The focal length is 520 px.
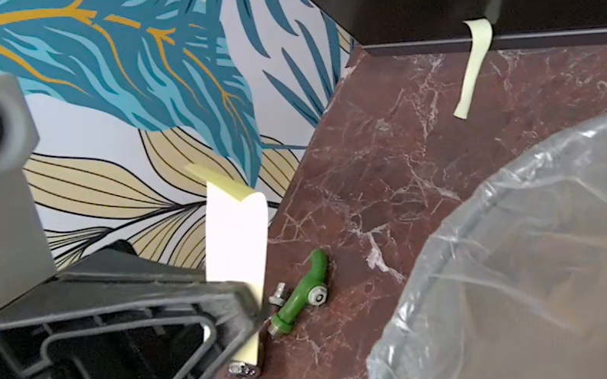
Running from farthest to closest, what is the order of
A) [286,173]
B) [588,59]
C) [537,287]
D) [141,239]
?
[286,173] > [141,239] > [588,59] > [537,287]

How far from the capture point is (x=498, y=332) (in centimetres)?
22.9

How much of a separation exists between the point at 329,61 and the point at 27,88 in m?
0.416

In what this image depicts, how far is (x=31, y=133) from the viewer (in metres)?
0.219

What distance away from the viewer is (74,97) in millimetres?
699

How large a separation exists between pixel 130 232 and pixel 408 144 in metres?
0.377

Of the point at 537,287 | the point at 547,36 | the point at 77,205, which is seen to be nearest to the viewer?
the point at 537,287

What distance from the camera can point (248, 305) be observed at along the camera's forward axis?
17.8cm

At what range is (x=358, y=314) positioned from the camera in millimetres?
601

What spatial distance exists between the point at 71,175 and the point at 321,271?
316 mm

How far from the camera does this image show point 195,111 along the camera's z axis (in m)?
0.777

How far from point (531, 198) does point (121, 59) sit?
622 mm

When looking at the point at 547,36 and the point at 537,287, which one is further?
the point at 547,36

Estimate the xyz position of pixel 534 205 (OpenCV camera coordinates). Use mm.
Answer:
(97, 7, 202)

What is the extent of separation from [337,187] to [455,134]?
19.0cm

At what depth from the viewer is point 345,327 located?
23.89 inches

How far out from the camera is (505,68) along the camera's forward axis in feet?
1.902

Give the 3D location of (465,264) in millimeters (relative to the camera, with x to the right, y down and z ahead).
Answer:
(69, 30, 211)

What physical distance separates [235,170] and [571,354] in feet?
2.029

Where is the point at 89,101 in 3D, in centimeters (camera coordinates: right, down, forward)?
(-24.2, -10.1, 70.9)

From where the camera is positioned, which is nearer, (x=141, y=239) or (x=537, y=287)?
(x=537, y=287)

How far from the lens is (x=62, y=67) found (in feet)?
2.252
